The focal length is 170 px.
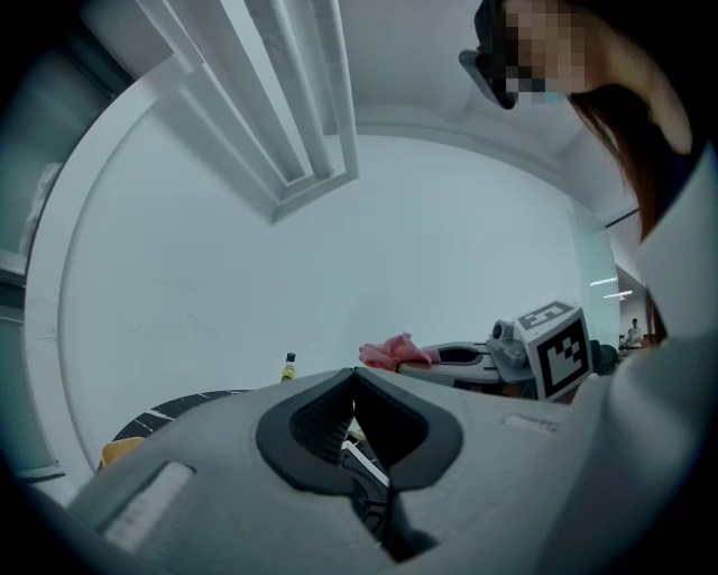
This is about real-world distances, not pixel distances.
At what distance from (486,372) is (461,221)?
3.526ft

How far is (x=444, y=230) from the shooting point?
0.921 meters

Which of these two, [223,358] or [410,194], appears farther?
[410,194]

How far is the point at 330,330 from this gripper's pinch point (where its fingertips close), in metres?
0.816

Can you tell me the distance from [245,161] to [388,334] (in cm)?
123.9

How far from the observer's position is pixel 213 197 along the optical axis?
1.991 feet

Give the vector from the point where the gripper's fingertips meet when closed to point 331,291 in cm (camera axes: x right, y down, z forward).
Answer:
(-14.4, -2.1, 82.2)

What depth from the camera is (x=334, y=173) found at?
110.7 centimetres

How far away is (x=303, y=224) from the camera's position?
1046 mm

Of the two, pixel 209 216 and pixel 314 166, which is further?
pixel 314 166

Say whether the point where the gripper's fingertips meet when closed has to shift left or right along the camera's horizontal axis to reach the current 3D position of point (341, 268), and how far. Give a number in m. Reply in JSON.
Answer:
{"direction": "left", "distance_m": 0.089}

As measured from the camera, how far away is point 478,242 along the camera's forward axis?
88.4cm

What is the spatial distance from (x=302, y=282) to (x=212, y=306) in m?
0.501

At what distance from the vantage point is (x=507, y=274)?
0.826m

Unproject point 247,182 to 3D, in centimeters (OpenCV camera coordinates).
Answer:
(-62.4, -59.4, 78.9)

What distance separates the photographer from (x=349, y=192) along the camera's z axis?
1.054 metres

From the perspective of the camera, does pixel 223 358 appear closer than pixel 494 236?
Yes

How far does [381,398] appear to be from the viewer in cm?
7.6

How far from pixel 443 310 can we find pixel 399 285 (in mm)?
271

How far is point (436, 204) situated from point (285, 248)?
1.007 meters

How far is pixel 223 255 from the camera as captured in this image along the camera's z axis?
744 mm

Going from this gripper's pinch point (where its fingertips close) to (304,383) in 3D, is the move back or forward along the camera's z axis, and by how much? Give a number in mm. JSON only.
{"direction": "back", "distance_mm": 26}

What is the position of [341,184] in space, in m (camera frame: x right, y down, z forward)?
(-0.100, -0.704, 1.077)

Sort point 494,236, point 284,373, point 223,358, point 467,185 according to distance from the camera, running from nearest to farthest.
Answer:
point 284,373 < point 223,358 < point 494,236 < point 467,185

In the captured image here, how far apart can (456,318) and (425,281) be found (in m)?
0.260

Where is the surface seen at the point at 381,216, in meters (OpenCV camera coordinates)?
(0.159, -0.426, 0.988)

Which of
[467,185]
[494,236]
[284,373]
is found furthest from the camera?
[467,185]
